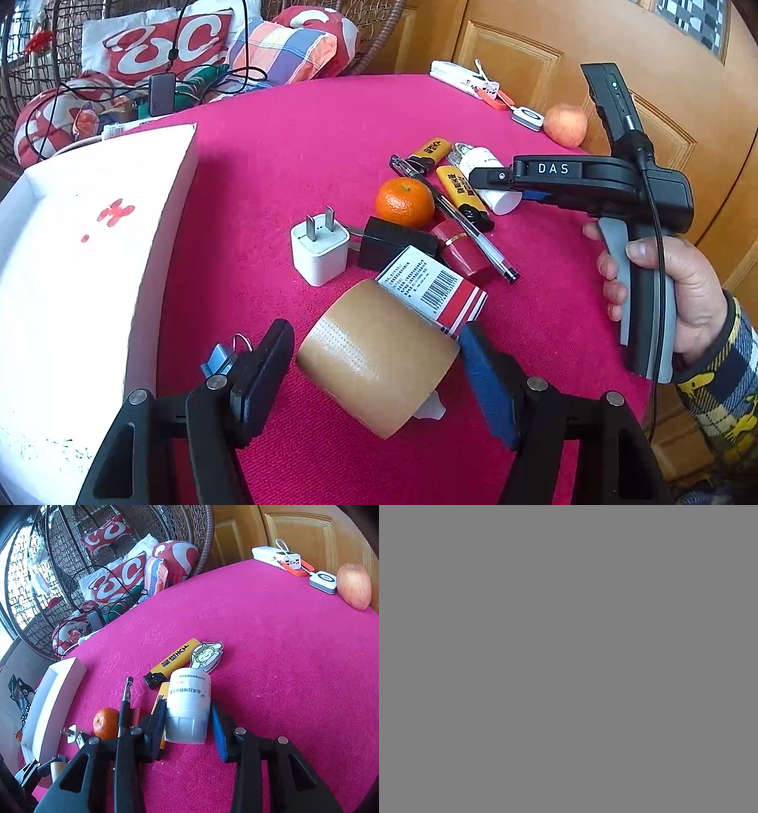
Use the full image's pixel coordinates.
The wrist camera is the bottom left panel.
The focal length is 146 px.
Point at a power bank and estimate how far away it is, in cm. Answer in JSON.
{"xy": [275, 557], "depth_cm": 23.8}
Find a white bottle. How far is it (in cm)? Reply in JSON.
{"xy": [189, 694], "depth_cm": 10.5}
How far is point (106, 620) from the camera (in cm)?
42.8
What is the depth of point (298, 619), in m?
0.145
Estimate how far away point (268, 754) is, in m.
0.062
